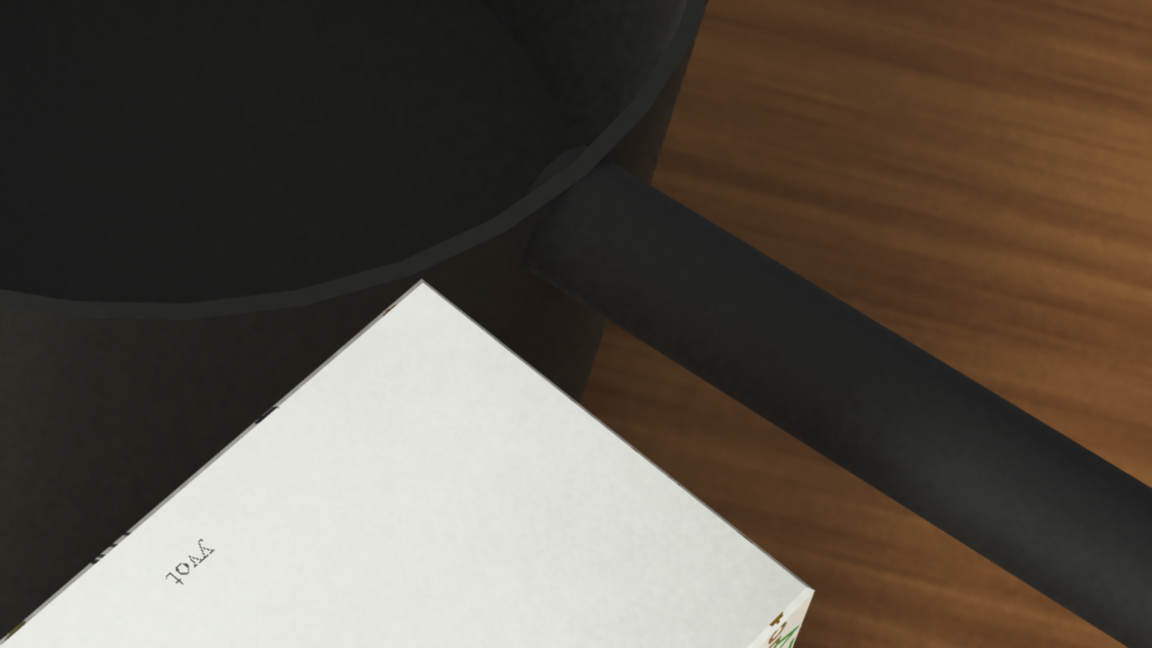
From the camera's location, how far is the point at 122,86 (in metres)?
0.682

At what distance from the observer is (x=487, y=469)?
0.403 m

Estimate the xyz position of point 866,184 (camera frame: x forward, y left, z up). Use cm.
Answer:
(70.0, -5.8, 2.8)

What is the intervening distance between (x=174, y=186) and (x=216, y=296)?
0.088ft

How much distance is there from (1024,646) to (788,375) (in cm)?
14.0

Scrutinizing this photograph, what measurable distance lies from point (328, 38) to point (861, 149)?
110mm

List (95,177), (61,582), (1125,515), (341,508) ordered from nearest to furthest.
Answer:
1. (341,508)
2. (1125,515)
3. (61,582)
4. (95,177)

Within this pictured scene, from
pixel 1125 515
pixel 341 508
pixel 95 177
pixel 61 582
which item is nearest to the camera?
pixel 341 508

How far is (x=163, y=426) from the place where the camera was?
54.5cm

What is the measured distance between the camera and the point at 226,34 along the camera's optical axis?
2.275 ft

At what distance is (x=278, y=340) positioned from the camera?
53.1 centimetres

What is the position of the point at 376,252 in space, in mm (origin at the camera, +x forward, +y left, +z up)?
(668, 38, 14)

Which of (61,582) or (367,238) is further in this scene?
(367,238)

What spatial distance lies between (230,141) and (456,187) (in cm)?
4.5

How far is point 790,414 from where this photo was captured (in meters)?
0.526

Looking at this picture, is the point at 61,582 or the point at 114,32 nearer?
the point at 61,582

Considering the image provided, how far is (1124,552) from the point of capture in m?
0.498

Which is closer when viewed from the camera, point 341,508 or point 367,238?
point 341,508

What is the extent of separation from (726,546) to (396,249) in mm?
276

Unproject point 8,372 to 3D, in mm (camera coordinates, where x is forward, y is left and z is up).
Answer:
(531, 86, -7)

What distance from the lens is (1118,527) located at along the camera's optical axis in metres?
0.500

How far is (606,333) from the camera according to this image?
67.0 centimetres

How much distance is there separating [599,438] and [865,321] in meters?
0.127
